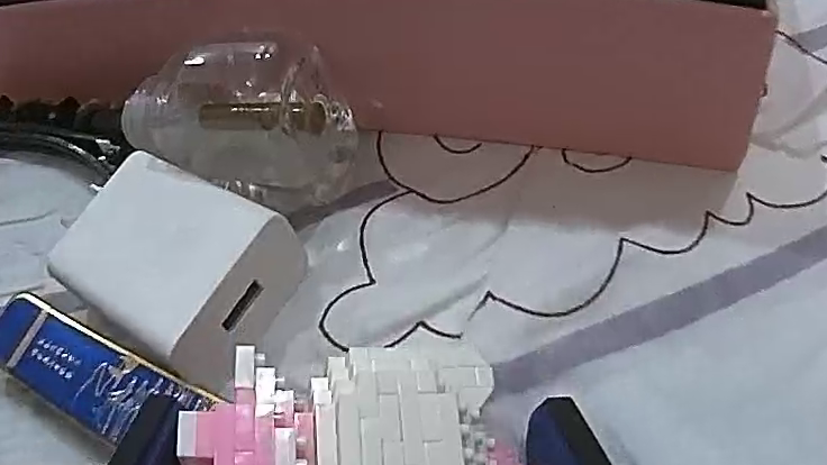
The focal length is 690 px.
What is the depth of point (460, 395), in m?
0.113
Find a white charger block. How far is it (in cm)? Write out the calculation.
Location: (190, 265)
Endpoints: (129, 337), (225, 191)
Size in pixels = sqrt((225 - 129)**2 + (337 - 191)**2) = 175 px
Physical size ~ 3.8 cm
Distance = focal length * physical size / size in pixels = 690 * 3.8 / 175 = 15.0 cm
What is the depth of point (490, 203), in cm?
15.6
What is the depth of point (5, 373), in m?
0.159
